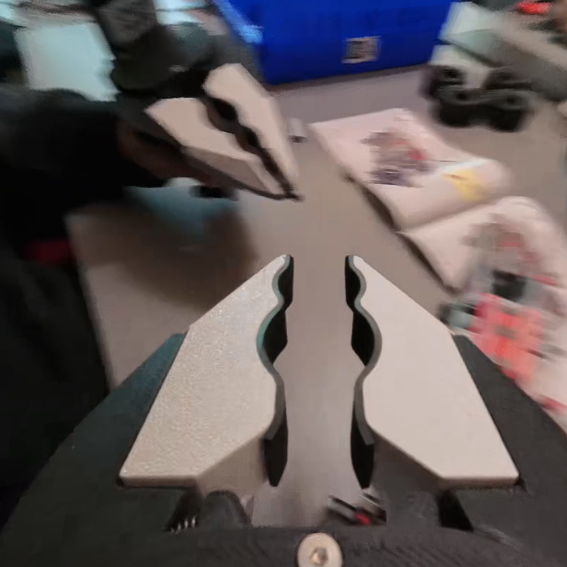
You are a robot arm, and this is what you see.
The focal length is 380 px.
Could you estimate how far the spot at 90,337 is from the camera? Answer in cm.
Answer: 28
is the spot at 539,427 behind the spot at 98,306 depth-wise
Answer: no
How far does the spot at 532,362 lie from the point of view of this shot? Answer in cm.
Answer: 16
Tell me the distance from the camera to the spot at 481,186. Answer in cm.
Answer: 35
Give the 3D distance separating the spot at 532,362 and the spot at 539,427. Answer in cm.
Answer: 11
